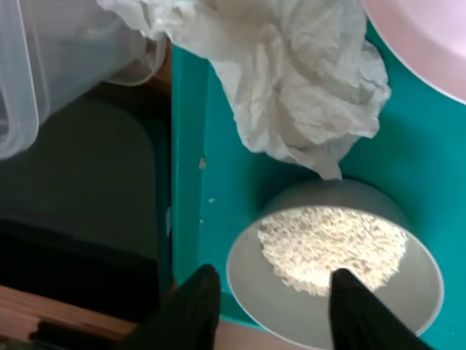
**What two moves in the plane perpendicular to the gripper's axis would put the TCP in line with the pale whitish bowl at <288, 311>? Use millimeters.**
8 mm to the right, 119 mm down

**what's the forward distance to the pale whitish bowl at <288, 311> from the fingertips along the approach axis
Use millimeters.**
90 mm

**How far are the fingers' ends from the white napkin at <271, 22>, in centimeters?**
11.3 cm

